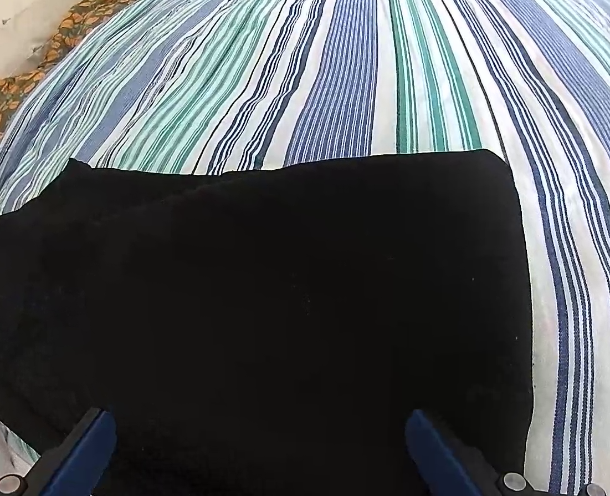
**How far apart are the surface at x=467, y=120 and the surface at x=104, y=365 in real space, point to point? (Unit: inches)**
9.7 in

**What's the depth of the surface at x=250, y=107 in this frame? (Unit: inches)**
10.5 in

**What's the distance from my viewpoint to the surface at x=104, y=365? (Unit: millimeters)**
139 mm

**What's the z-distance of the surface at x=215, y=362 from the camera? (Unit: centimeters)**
12.5 cm

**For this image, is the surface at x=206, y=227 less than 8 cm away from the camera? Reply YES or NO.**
NO

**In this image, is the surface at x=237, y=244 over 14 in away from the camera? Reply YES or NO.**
NO

